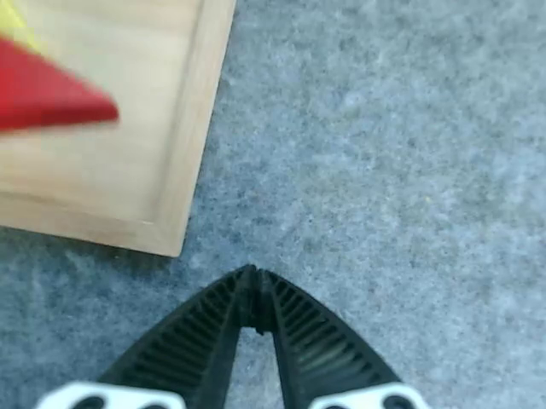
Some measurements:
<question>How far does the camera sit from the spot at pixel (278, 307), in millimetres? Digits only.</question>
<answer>102</answer>
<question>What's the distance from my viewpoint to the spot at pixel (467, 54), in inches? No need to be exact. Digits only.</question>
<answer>6</answer>
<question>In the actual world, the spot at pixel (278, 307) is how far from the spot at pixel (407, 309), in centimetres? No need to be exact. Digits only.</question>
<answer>6</answer>
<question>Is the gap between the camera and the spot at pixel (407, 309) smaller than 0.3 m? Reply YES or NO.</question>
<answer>YES</answer>
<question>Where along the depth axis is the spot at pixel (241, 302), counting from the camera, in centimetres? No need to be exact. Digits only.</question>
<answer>11</answer>
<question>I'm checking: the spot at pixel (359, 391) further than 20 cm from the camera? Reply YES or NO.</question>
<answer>NO</answer>
